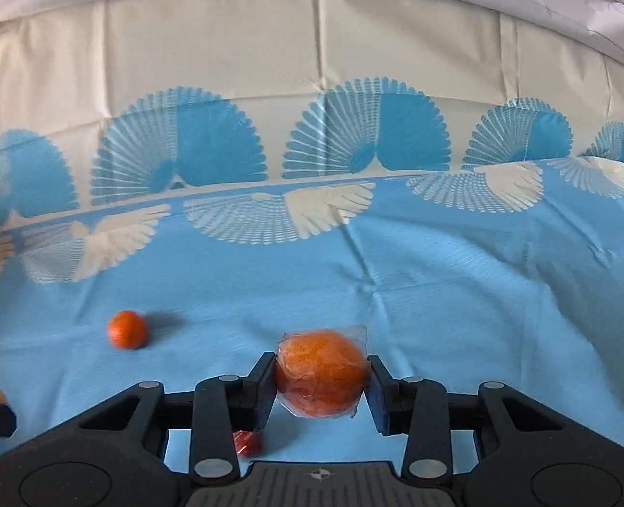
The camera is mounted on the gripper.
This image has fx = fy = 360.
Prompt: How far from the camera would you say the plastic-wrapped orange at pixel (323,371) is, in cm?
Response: 12.0 centimeters

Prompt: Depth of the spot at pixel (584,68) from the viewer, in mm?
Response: 516 millimeters

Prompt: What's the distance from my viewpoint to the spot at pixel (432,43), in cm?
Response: 48.4 centimeters

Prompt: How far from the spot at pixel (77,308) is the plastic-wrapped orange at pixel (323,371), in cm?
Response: 35.9 centimeters

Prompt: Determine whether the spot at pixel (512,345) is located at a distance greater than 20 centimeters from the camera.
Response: yes

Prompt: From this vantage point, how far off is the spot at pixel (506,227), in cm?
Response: 41.1 centimeters

